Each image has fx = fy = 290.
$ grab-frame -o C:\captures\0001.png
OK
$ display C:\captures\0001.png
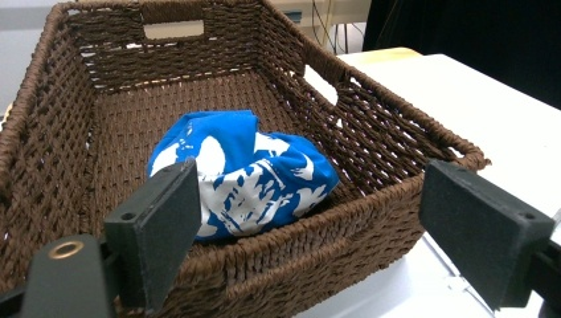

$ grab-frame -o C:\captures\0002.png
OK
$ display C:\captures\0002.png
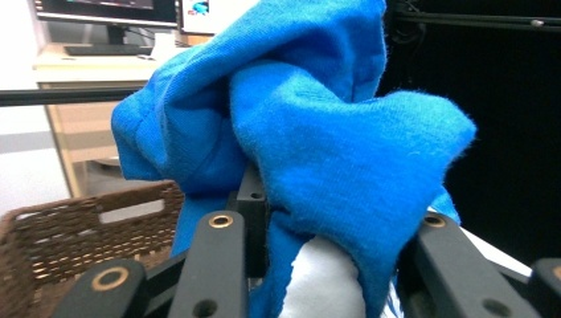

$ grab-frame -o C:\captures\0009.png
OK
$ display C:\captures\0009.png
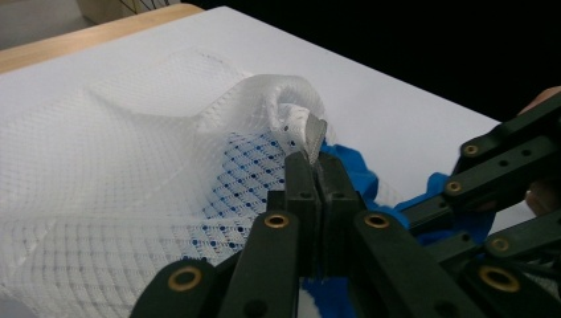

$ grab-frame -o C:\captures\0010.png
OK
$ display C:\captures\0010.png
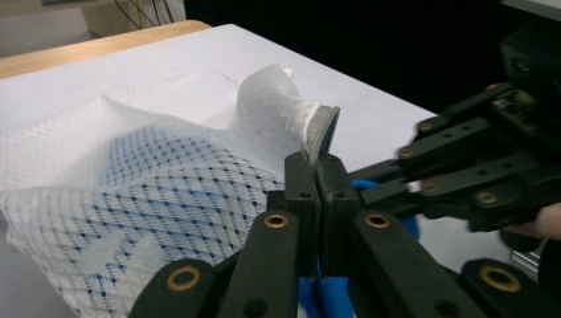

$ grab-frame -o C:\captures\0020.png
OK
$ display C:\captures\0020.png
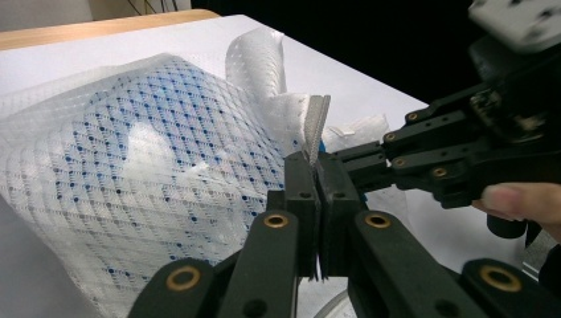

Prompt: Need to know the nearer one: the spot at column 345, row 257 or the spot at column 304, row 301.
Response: The spot at column 345, row 257

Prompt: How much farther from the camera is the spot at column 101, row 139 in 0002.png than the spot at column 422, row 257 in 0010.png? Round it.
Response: 51 inches

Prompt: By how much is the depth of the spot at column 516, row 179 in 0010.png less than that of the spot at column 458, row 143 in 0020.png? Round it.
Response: 2 inches

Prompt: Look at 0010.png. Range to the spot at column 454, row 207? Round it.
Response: 5 inches

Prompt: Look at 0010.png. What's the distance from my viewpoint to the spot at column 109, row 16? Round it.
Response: 58 inches

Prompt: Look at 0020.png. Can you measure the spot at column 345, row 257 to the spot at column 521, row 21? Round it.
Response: 5 inches

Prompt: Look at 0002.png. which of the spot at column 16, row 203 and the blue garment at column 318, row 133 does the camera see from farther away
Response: The spot at column 16, row 203

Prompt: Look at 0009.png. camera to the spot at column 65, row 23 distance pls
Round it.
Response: 61 inches

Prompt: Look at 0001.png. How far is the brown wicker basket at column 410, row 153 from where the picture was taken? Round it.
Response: 9 inches

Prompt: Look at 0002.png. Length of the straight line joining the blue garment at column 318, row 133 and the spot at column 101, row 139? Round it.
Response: 61 inches

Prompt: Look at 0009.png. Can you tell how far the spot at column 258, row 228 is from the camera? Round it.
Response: 3 inches

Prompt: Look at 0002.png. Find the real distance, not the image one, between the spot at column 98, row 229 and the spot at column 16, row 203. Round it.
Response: 46 inches

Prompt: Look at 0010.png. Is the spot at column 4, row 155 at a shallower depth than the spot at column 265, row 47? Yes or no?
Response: Yes

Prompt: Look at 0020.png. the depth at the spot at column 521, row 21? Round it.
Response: 5 inches

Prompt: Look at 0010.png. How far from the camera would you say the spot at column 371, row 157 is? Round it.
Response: 12 inches

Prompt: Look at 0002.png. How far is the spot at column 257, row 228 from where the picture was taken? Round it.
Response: 3 inches

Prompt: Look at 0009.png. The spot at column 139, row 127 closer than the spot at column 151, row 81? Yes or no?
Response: Yes

